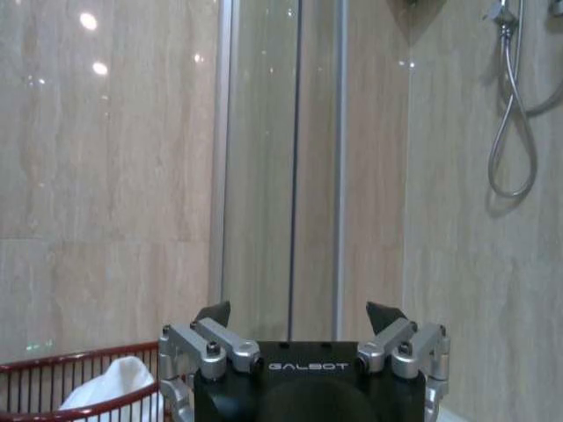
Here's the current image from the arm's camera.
the hamper seen at (70, 374) z distance from camera = 24 inches
the point at (437, 229) depth beyond the point at (56, 147) = 18 inches
measured depth of the point at (41, 253) = 24 inches
dist the point at (188, 229) to the point at (437, 229) = 35 inches
measured distance the hamper seen at (70, 374) to the point at (41, 253) = 8 inches
farther item, the point at (188, 229) vs the point at (477, 378) = the point at (477, 378)
camera-to-point at (429, 112) distance = 44 inches
the point at (464, 251) camera range = 39 inches
